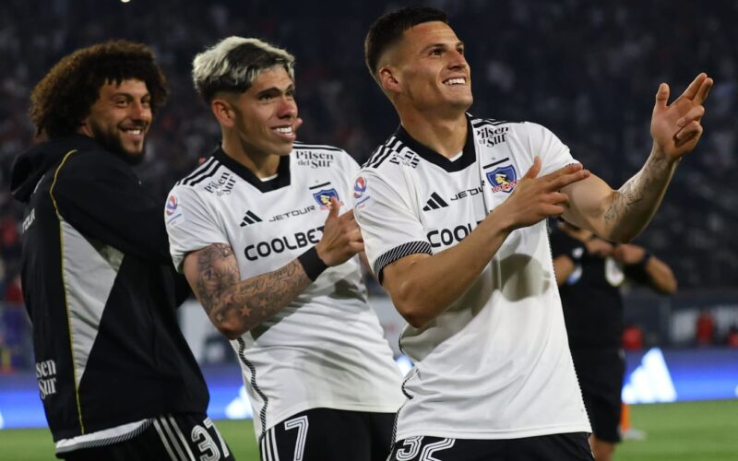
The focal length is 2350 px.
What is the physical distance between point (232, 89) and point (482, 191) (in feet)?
6.29

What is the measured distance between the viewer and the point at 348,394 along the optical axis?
8477 mm

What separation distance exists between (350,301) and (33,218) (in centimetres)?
120

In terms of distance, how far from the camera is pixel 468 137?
771 cm

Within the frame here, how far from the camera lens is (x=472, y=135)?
7734 millimetres

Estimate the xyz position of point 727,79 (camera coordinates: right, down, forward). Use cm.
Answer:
(721, -303, 4734)

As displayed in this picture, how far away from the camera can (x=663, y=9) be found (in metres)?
50.4

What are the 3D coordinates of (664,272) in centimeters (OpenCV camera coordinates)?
(240, 34, 1908)

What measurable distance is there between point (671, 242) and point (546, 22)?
11.0m

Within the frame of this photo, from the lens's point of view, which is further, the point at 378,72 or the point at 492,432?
the point at 378,72

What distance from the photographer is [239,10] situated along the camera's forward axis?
5112cm

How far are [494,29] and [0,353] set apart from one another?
23.0 metres

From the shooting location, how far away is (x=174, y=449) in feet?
27.0

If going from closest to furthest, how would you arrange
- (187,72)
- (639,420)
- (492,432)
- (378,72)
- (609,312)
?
(492,432) → (378,72) → (609,312) → (639,420) → (187,72)

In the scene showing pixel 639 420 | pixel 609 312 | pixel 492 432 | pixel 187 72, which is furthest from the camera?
pixel 187 72

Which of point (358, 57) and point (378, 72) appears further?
point (358, 57)

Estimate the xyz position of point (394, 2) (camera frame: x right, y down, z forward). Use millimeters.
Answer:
(549, -4942, 50969)

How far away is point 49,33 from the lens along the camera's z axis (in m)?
46.2

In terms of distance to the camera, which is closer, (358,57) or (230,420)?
(230,420)

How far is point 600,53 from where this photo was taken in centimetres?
4866

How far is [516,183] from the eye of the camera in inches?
293

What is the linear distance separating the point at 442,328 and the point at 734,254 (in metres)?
32.1

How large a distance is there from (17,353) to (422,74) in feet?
69.8
